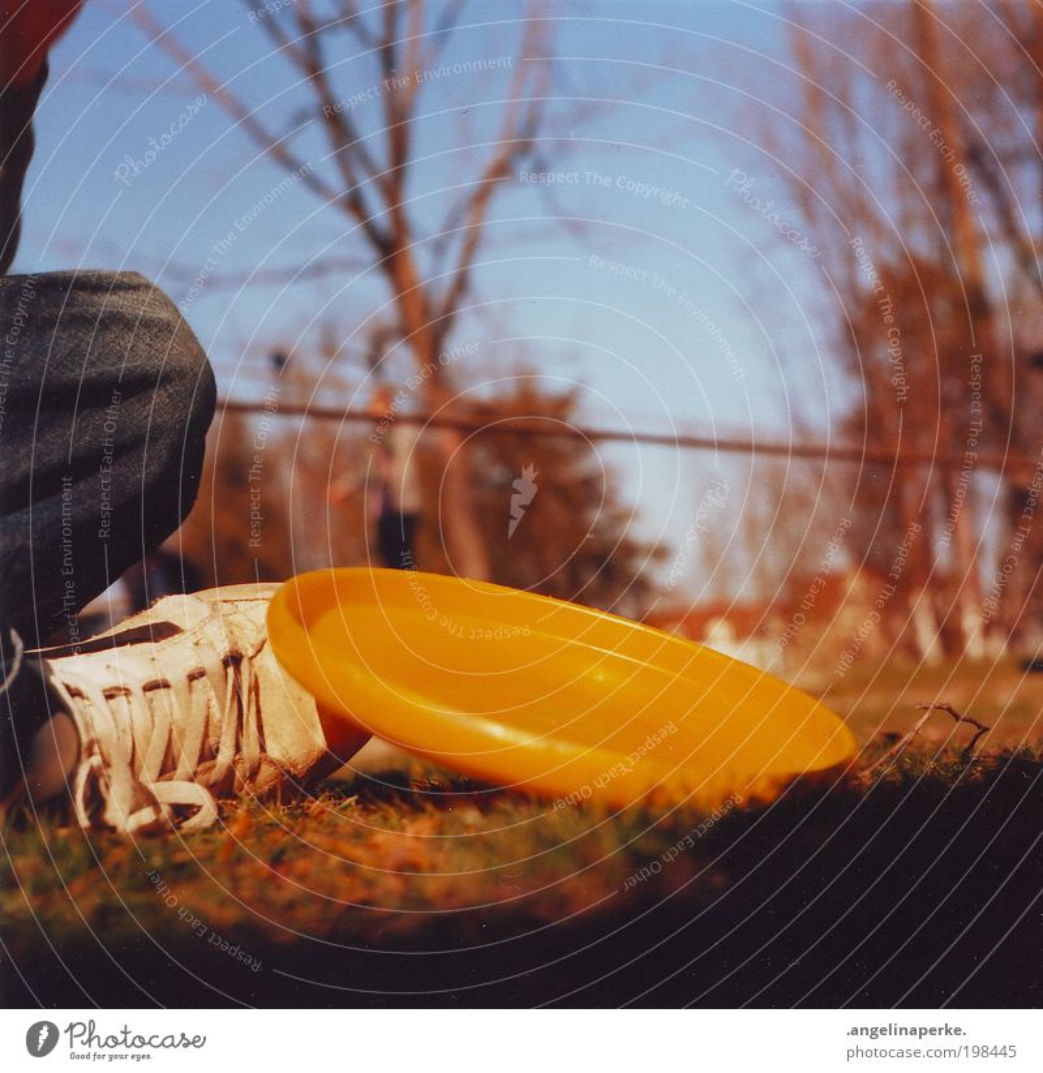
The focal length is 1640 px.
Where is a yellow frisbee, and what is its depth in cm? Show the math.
Pixel: (549, 689)
Opposite edges: (267, 621), (846, 762)
Apparent span = √((846 − 267)² + (762 − 621)²) = 596 px
Physical span ≈ 29.5 cm
Distance from the camera = focal length × physical span / apparent span = 1640 × 29.5 / 596 = 81.2 cm
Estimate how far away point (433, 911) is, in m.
0.677
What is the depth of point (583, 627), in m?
0.848
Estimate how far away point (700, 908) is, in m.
0.667
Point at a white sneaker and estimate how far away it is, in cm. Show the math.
Pixel: (189, 716)
Opposite edges: (54, 734), (361, 729)
Apparent span = √((361 − 54)² + (734 − 729)²) = 307 px
Physical span ≈ 13.5 cm
Distance from the camera = focal length × physical span / apparent span = 1640 × 13.5 / 307 = 72.1 cm
